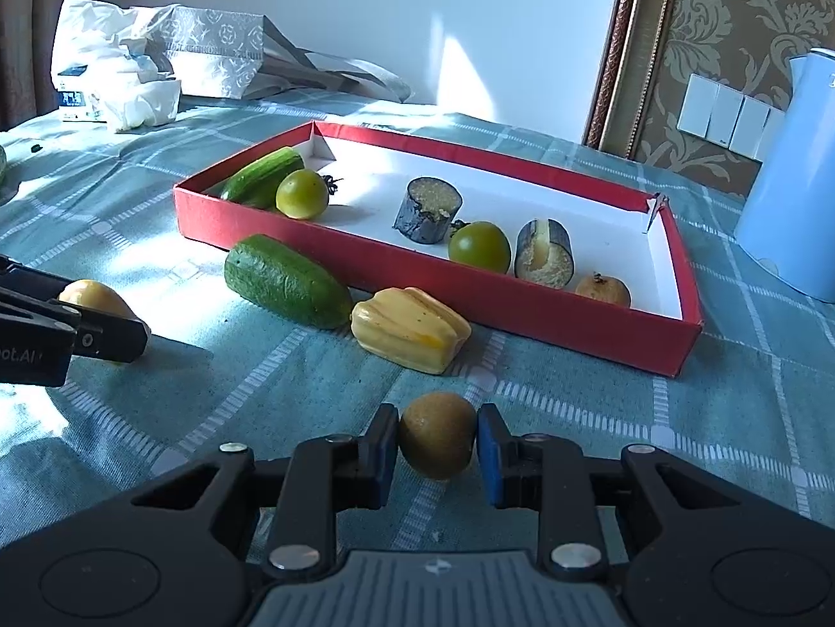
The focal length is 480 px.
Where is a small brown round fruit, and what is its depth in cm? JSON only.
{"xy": [438, 422], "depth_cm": 13.1}
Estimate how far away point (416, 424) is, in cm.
13.1
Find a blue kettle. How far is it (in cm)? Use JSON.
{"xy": [812, 216], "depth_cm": 34.1}
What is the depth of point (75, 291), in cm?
16.1
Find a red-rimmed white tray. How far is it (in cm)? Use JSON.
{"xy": [353, 240], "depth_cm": 23.8}
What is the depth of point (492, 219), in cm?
34.8
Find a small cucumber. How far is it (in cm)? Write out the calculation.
Position in the image: (264, 271)
Edge pixels: (275, 313), (303, 256)
Span in pixels = sqrt((303 - 275)^2 + (313 - 256)^2) = 64 px
Real span: about 3.0 cm
Distance from the camera = focal length * real span / span in pixels = 480 * 3.0 / 64 = 22.5 cm
